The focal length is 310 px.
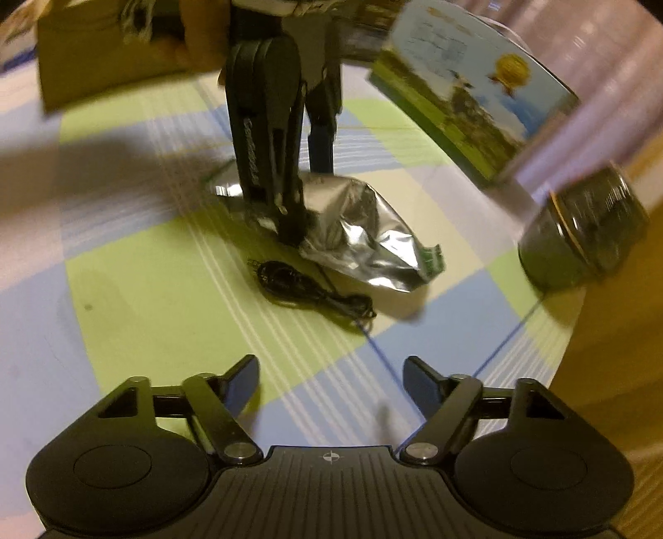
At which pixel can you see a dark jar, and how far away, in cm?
(580, 236), 25.5 cm

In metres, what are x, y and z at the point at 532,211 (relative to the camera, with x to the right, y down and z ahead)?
(0.349, -0.133, 0.440)

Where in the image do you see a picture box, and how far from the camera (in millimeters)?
(468, 91), 328 millimeters

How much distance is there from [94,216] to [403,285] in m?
0.235

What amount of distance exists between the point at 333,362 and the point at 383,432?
2.27 inches

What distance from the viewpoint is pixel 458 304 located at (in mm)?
264

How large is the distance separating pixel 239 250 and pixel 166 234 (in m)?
0.056

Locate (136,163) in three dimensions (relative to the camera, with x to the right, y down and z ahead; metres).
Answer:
(-0.168, -0.108, 0.216)

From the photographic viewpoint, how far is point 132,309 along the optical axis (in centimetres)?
16.5

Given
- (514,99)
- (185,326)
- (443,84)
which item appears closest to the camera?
(185,326)

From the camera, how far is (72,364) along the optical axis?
0.436 feet

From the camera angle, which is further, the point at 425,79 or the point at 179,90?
the point at 425,79

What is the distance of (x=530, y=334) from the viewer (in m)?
0.283

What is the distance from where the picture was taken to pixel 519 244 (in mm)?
357

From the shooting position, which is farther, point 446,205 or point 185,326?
point 446,205

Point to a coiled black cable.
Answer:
[306, 288]

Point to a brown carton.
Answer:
[112, 49]

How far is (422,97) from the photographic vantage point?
0.386 m

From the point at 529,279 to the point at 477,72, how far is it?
11.10 inches

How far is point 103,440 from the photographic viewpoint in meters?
0.049

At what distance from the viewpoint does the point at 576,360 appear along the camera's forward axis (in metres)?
0.487
